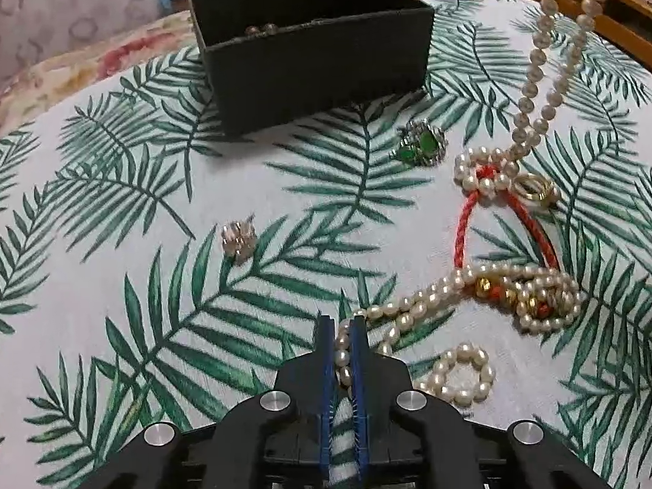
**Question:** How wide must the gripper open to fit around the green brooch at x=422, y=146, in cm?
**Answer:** It measures about 2.5 centimeters.

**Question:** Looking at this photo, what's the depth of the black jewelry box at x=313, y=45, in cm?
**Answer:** I'd estimate 17.0 centimeters.

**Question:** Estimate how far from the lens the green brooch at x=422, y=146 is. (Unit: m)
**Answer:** Somewhere near 0.183 meters.

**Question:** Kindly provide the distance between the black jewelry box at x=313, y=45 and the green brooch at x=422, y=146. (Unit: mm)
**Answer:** It comes to 75 millimeters.

